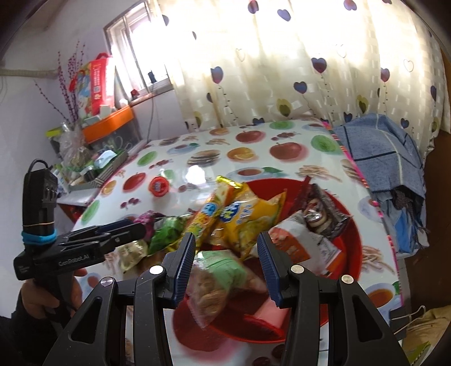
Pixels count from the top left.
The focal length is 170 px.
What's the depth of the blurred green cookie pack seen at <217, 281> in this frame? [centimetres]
14 cm
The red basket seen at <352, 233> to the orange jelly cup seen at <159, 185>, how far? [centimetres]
37 cm
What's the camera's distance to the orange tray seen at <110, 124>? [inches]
24 in
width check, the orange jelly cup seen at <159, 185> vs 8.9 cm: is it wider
Nope
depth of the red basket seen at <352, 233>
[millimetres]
157 mm
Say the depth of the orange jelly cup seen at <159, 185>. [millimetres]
374 mm
